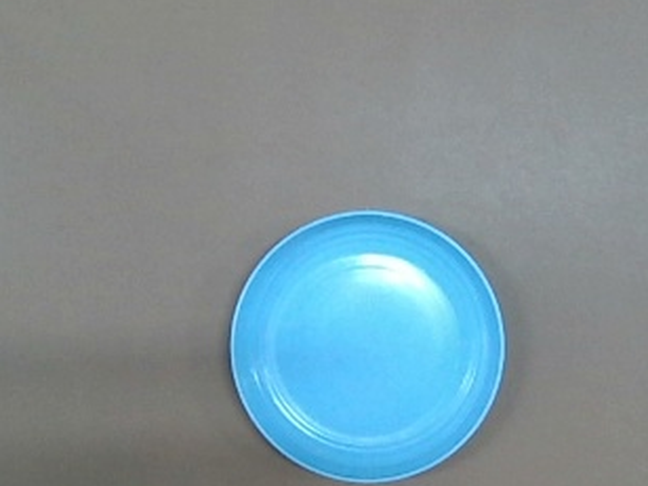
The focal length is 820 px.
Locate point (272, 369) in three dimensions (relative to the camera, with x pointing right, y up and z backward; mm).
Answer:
(-37, -94, -604)

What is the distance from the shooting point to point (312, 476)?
0.608 m

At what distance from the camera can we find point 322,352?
0.604m

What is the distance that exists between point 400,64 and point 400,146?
5.9cm

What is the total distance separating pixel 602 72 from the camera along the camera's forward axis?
1.933 ft

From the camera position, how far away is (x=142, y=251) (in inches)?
24.34

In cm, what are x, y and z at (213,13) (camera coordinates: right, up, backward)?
(-7.8, 16.5, -61.3)

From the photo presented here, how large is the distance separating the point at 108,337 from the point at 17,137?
0.524ft

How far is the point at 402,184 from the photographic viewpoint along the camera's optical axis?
60.3cm

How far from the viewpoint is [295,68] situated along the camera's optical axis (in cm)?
60.9

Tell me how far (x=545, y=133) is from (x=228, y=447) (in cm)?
33.2

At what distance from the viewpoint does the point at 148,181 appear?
0.618 meters

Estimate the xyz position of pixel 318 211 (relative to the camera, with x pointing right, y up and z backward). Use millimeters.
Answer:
(-3, 22, -608)

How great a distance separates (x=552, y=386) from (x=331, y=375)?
0.543 ft

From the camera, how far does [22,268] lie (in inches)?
24.62

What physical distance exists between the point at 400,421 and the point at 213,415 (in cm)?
14.1

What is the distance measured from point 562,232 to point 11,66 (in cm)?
42.0

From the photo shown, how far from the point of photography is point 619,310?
587 mm
